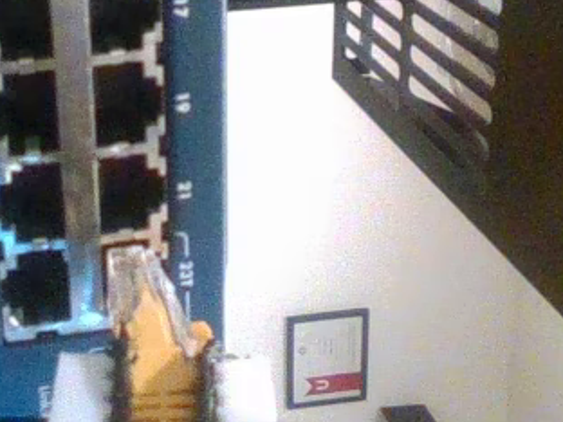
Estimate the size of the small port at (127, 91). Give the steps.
True size ≈ 1.1 cm
Edges: (126, 63), (130, 141)
Size in pixels = √((130 - 126)² + (141 - 63)²) = 78 px
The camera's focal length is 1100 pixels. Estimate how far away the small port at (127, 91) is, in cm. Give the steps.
Depth = focal length · true size / size in pixels = 1100 · 1.1 / 78 = 15.5 cm
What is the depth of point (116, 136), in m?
0.16
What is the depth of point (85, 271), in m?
0.17
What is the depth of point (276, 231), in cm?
312.2
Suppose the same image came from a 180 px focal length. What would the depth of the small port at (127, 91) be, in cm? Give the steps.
Depth = focal length · true size / size in pixels = 180 · 1.1 / 78 = 2.5 cm
